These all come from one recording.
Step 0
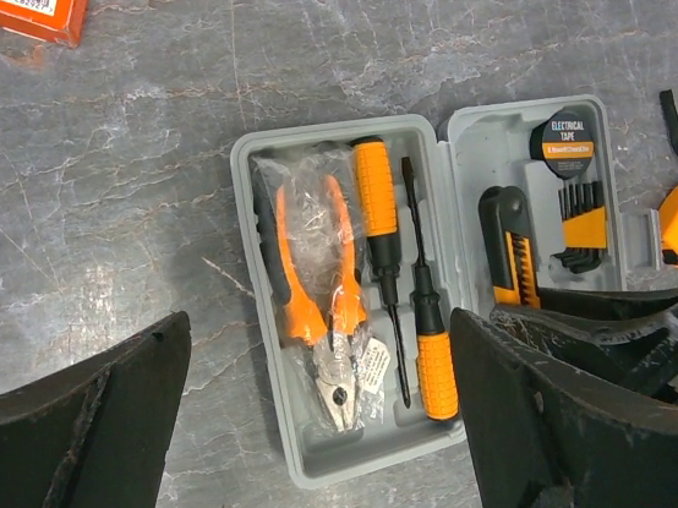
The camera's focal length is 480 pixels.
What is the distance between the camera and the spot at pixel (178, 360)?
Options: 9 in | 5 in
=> 5 in
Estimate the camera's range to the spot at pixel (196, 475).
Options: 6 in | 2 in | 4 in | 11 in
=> 11 in
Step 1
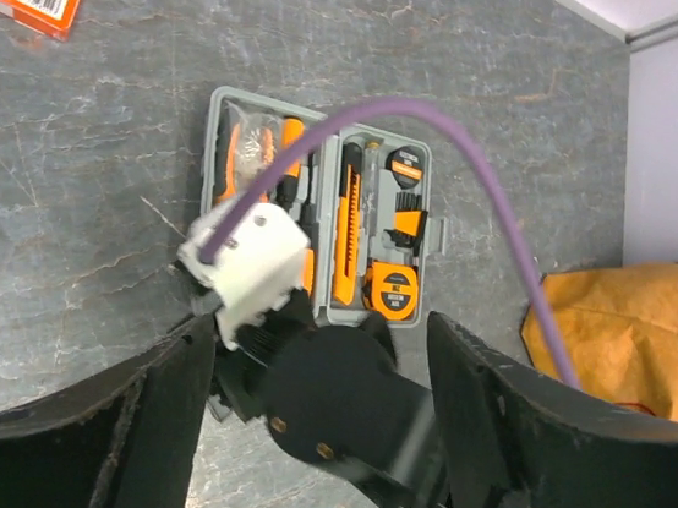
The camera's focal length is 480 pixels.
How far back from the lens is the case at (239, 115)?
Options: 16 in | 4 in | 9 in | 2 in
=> 16 in
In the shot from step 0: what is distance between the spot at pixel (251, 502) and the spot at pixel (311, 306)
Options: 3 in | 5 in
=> 5 in
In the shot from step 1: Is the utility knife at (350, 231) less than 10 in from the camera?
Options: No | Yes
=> No
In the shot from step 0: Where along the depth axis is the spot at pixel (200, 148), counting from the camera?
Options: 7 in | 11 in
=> 11 in
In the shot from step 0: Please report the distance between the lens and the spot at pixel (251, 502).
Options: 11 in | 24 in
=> 11 in
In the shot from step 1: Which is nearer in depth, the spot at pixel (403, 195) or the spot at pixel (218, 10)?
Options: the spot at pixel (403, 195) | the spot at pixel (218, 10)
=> the spot at pixel (218, 10)
